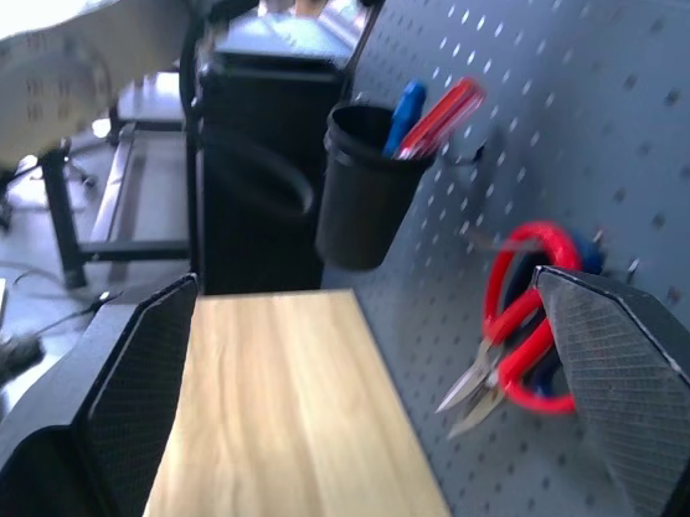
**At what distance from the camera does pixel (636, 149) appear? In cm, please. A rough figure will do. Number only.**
23

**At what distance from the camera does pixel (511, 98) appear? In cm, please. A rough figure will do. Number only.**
31

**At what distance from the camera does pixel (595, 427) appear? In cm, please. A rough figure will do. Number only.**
9

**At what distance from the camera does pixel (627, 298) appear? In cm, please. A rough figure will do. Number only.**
8

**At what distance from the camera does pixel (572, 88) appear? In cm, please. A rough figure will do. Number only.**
27

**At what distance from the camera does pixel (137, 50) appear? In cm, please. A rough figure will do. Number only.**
22

